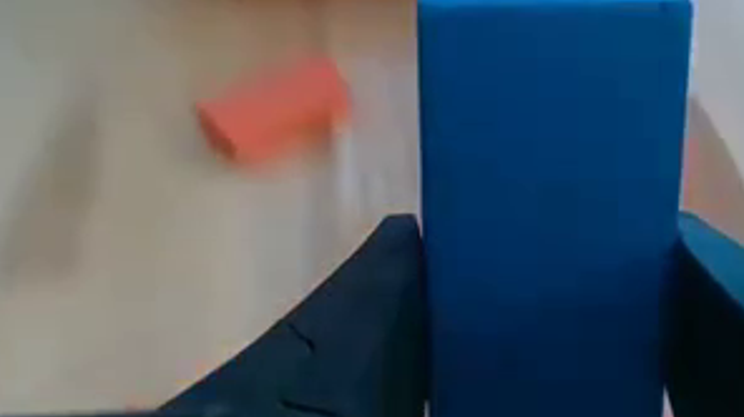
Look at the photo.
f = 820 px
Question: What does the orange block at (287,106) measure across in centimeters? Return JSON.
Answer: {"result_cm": 3.4}

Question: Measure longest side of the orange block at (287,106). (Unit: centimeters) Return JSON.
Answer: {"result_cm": 6.1}

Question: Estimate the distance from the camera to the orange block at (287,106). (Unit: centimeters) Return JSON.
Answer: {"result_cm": 34.6}

